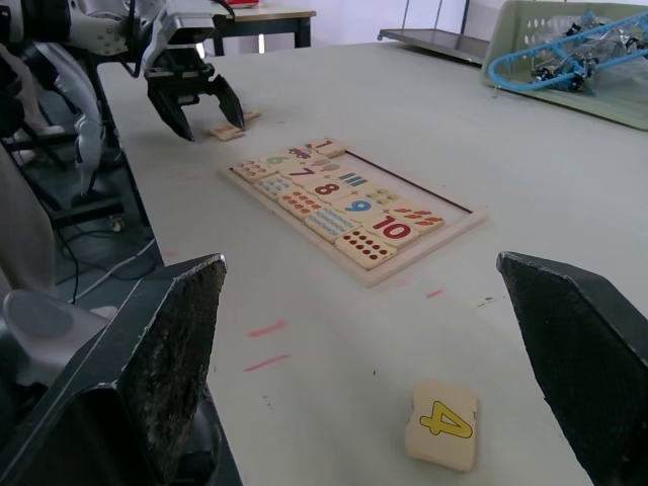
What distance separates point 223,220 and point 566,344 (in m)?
0.259

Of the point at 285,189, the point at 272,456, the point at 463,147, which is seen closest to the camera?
the point at 272,456

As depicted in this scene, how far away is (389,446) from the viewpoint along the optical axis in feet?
0.531

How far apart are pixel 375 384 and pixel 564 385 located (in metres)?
0.119

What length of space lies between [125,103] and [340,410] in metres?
0.519

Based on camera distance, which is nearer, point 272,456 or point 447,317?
point 272,456

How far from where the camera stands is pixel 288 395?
0.181 metres

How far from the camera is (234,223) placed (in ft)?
0.974

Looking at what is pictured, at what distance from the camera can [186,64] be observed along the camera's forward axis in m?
0.434

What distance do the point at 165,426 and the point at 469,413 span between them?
14.0cm

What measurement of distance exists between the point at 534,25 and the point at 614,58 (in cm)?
12.5

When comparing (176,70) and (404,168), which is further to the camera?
(176,70)

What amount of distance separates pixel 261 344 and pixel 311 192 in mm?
153

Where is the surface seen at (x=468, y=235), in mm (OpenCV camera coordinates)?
(103, -5, 284)

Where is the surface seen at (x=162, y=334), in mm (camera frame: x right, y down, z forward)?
(-27, 15, 66)

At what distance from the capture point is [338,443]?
163 millimetres

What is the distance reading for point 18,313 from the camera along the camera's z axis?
357 millimetres

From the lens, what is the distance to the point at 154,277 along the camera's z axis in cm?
7.6

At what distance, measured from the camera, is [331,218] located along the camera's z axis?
293 mm

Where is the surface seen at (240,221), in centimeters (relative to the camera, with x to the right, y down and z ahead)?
(-6.3, -1.6, 30.0)

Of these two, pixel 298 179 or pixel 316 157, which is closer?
pixel 298 179

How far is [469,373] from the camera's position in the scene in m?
0.190

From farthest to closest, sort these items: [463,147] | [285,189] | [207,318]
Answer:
[463,147] → [285,189] → [207,318]
